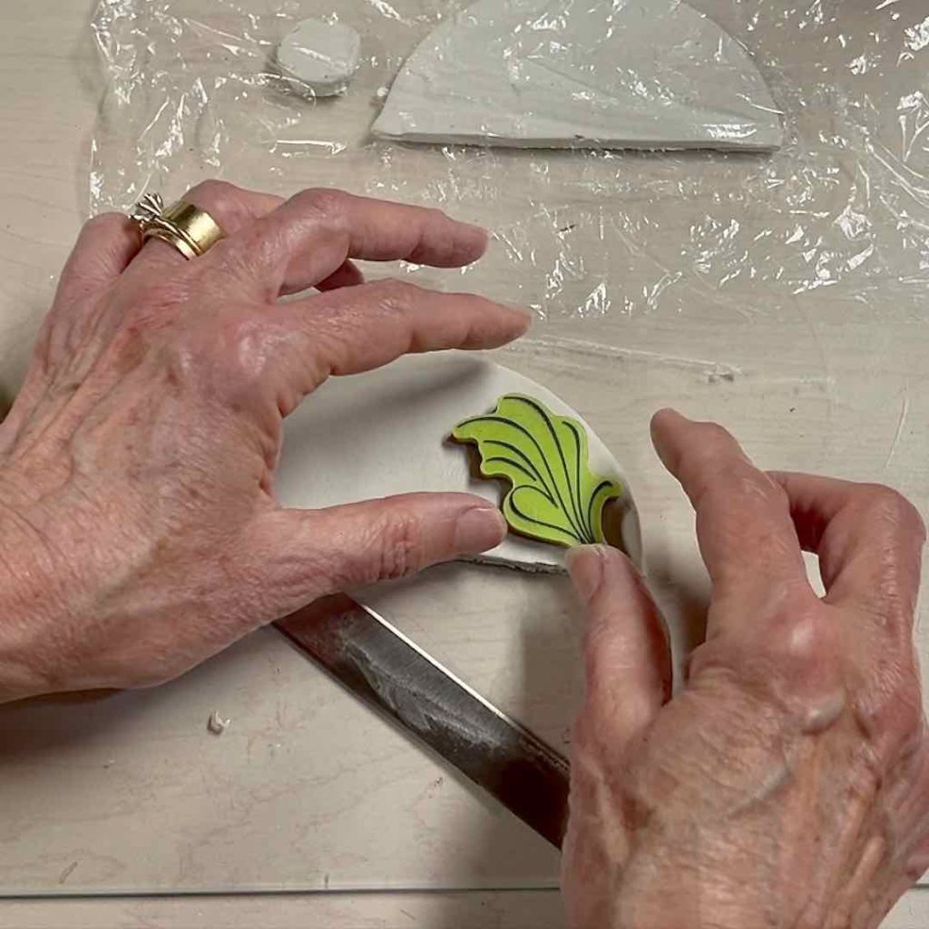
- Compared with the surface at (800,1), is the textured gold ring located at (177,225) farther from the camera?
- no
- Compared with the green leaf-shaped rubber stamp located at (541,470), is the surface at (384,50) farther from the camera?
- yes
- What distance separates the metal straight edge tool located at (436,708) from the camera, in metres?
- roughly 0.412 metres
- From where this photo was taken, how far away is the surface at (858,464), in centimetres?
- roughly 45.0 centimetres
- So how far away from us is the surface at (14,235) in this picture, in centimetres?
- roughly 46.6 centimetres
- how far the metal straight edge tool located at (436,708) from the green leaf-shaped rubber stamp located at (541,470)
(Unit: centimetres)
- roughly 6.8 centimetres
